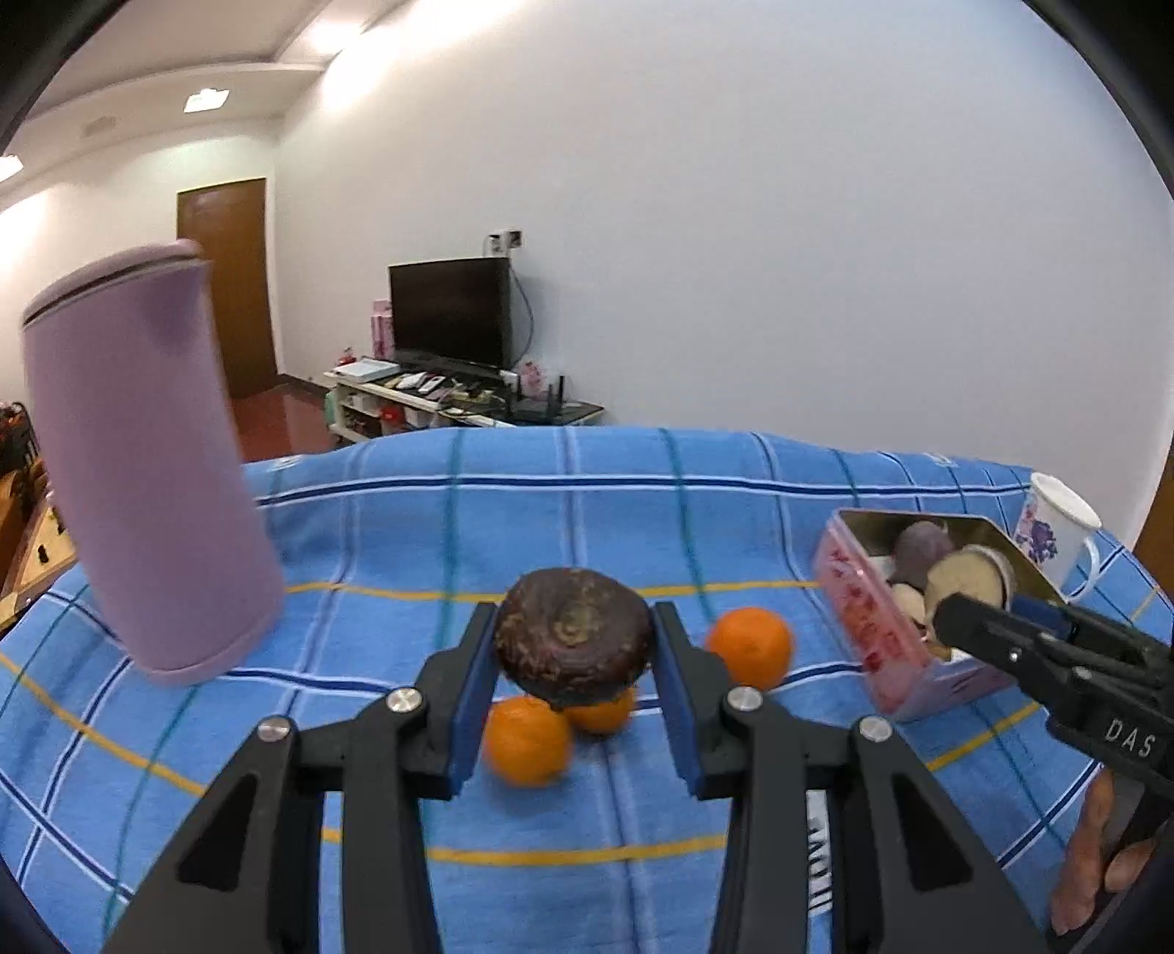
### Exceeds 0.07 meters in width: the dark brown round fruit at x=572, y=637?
no

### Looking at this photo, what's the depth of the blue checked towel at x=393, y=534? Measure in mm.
284 millimeters

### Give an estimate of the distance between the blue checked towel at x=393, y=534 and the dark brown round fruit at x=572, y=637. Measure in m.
0.22 meters

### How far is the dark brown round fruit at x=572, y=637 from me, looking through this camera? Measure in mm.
99 millimeters

